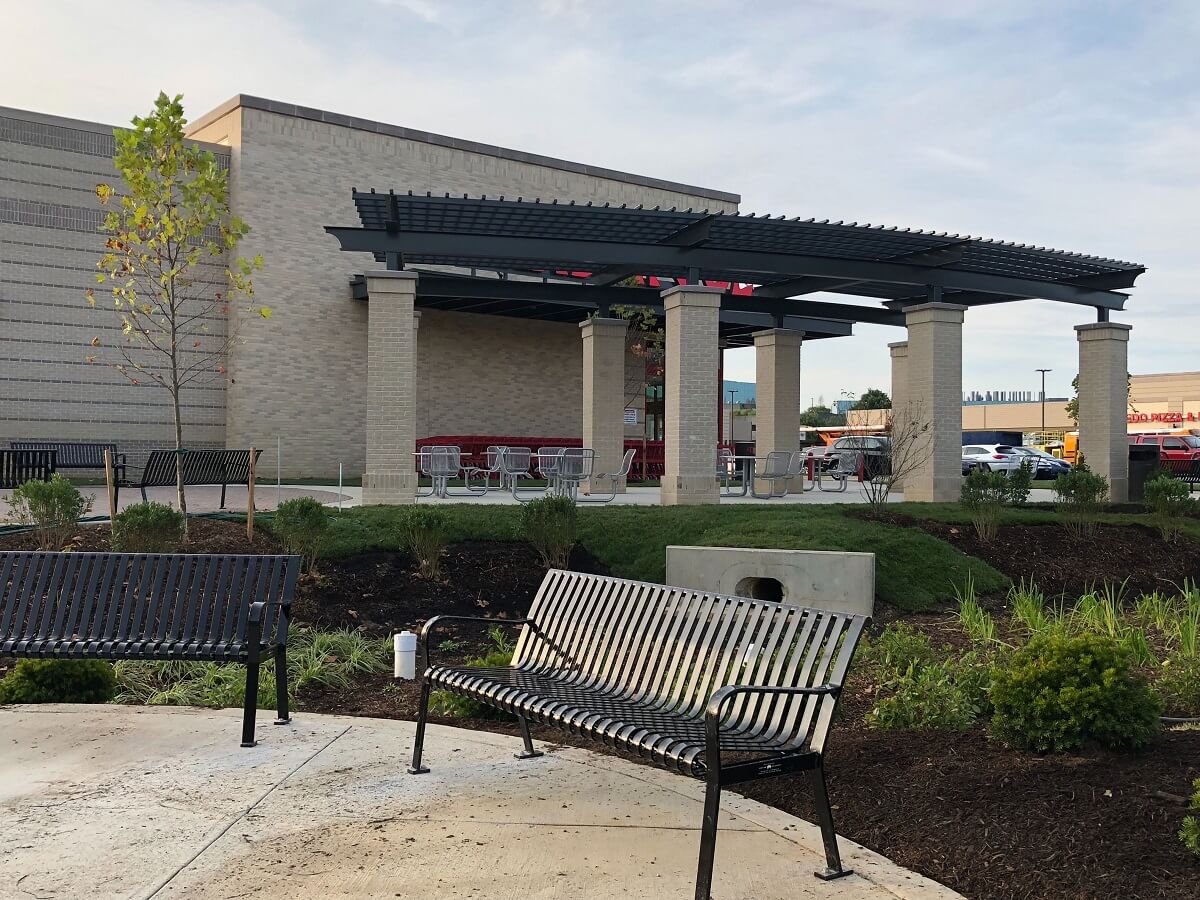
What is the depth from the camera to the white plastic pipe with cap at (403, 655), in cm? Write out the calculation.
Opposite edges: (405, 630), (404, 680)
True size across the line of sight: about 33.3 cm
Size in pixels = sqrt((405 - 404)^2 + (680 - 630)^2) = 50 px
Focal length: about 1040 px
Distance = focal length * true size / size in pixels = 1040 * 33.3 / 50 = 692.6 cm
